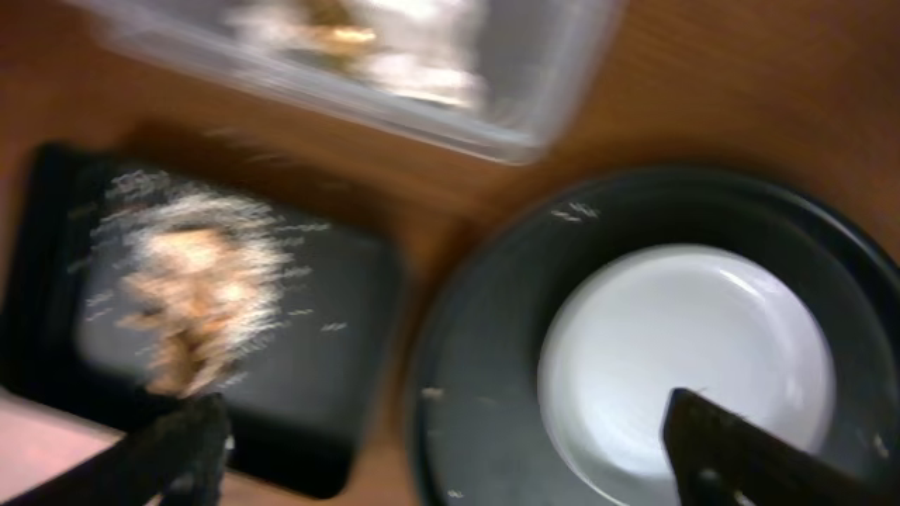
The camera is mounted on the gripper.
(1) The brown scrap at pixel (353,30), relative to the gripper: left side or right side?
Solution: Left
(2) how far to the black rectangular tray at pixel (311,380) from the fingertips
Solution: About 27.2 cm
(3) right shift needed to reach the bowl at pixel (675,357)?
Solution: Yes
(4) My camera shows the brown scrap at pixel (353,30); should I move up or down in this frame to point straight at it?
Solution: Up
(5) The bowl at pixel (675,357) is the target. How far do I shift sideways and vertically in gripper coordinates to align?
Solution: Right: 15.9 cm, then down: 13.5 cm
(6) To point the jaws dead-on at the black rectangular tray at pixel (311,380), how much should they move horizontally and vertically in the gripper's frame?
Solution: Left: 10.4 cm, then down: 16.2 cm
